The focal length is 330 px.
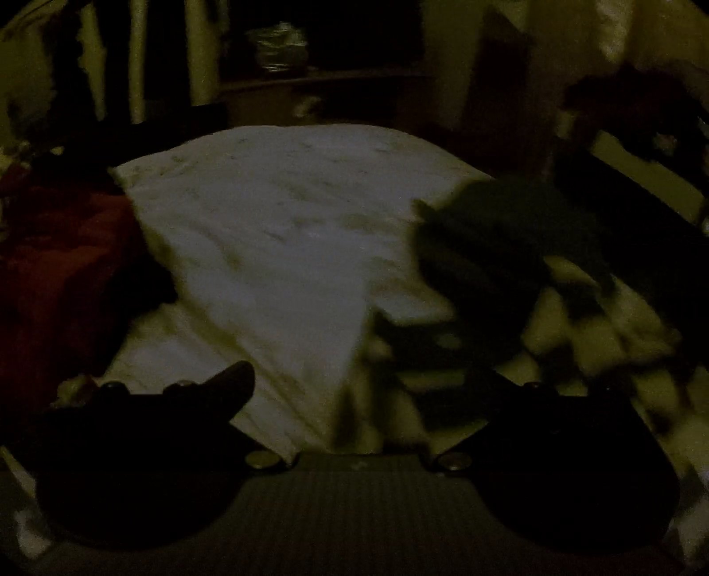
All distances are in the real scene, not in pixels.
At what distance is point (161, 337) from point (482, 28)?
2106mm

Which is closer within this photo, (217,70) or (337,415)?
(337,415)

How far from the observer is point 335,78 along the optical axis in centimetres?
139.7

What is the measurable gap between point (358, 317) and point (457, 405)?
0.139 m

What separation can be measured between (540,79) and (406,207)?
1.484m

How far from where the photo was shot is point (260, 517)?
4.6 cm

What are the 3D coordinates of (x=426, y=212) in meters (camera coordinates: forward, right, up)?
(0.434, 0.088, 0.104)

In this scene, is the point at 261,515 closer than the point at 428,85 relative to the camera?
Yes

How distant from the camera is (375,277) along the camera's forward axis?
40.8 centimetres

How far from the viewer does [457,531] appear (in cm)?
4.3

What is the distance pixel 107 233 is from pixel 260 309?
22.1cm

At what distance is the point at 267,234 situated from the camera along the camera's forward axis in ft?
1.582

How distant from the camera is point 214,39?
116.9 centimetres

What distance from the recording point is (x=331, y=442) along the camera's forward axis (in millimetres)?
273

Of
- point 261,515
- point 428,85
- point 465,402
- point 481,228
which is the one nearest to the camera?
point 261,515

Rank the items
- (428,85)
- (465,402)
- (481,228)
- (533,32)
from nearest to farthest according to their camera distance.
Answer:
(465,402)
(481,228)
(533,32)
(428,85)

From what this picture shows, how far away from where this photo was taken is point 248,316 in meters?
0.364

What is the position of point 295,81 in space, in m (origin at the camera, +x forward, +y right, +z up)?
(1.330, -0.312, 0.995)

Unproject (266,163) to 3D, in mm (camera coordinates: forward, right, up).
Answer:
(643, -200, 266)

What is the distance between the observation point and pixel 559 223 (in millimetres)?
359

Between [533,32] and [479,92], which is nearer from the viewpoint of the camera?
[533,32]

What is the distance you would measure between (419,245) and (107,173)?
486 millimetres

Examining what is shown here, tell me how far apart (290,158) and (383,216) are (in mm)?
283
